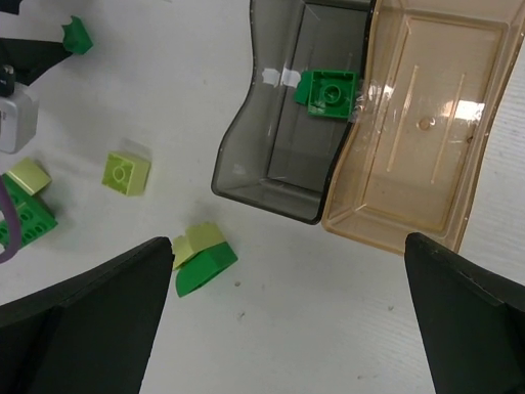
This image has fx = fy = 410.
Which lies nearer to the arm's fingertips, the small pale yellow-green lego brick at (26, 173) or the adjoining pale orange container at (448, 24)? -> adjoining pale orange container
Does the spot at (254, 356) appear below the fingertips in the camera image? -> yes
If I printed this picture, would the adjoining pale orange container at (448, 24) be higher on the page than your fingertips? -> yes
